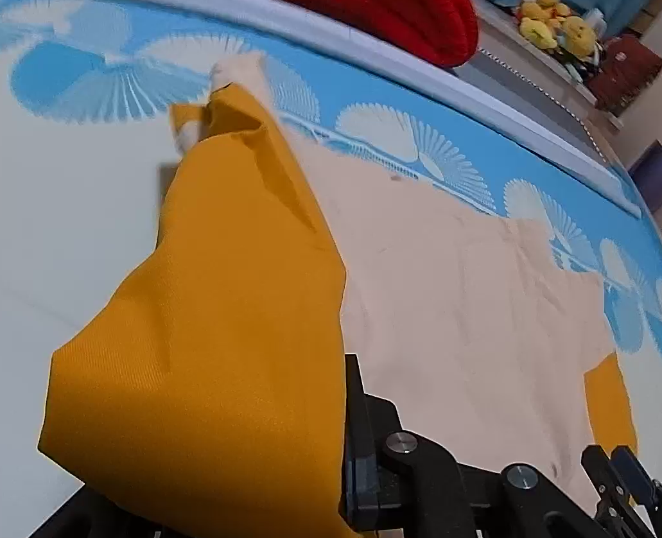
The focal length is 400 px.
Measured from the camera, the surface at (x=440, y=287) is 34.5 centimeters away.
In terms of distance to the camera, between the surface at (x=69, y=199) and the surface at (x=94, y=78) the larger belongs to the surface at (x=94, y=78).
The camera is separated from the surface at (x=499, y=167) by 66.7 centimeters.
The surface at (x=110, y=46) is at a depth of 41.6 centimeters.
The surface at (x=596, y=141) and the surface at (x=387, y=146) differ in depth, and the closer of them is the surface at (x=387, y=146).
